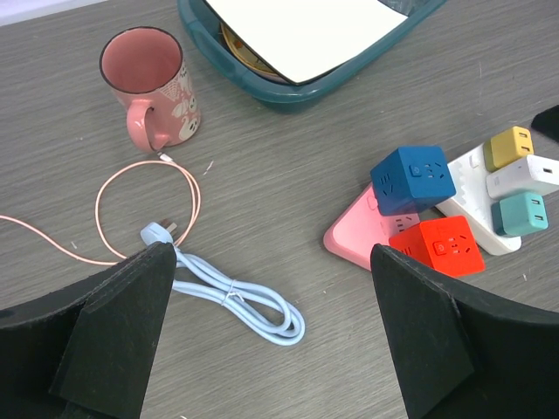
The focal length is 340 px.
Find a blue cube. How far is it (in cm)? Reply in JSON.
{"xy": [412, 179], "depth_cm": 34.8}
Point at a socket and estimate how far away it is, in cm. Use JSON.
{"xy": [470, 202], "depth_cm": 40.0}
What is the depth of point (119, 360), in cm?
9.8
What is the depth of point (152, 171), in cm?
44.2
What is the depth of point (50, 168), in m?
0.437
